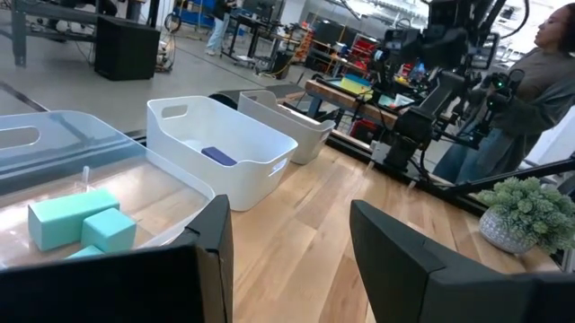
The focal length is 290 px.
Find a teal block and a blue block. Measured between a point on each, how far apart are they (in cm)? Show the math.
Teal block: pixel (57, 214), depth ≈ 23.5 cm
Blue block: pixel (109, 228), depth ≈ 24.4 cm
Difference across the image ≈ 3.9 cm
Depth difference = 24.4 − 23.5 = 0.9 cm
Straight-line distance = √(difference across the image² + depth difference²) = √(3.9² + 0.9²) = 4.0 cm
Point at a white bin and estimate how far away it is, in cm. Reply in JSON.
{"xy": [208, 125], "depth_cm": 50.9}
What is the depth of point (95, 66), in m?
3.063
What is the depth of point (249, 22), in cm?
409.0
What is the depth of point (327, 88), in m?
1.789
